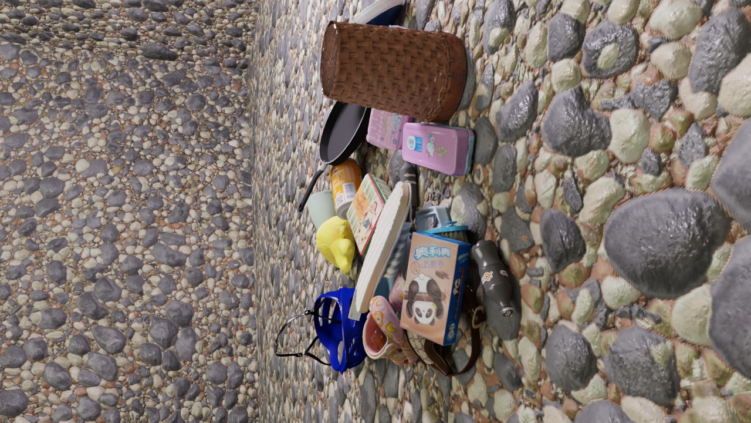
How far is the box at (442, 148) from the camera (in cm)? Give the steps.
Edge pixels: (401, 148), (473, 148)
True size across the line of sight ≈ 12.3 cm
Size in pixels = 473 − 401 = 72 px
Focal length ≈ 540 px
Depth = focal length × true size / size in pixels = 540 × 12.3 / 72 = 92.2 cm
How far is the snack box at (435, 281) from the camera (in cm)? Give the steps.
Edge pixels: (442, 237), (427, 339)
True size across the line of sight ≈ 15.4 cm
Size in pixels = √((442 − 427)² + (339 − 237)²) = 103 px
Depth = focal length × true size / size in pixels = 540 × 15.4 / 103 = 80.7 cm
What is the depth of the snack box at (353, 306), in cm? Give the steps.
Edge pixels: (360, 257), (352, 319)
True size across the line of sight ≈ 13.6 cm
Size in pixels = √((360 − 352)² + (319 − 257)²) = 63 px
Depth = focal length × true size / size in pixels = 540 × 13.6 / 63 = 116.6 cm
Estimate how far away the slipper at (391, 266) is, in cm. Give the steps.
Edge pixels: (411, 224), (380, 295)
True size across the line of sight ≈ 15.1 cm
Size in pixels = √((411 − 380)² + (295 − 224)²) = 77 px
Depth = focal length × true size / size in pixels = 540 × 15.1 / 77 = 105.9 cm
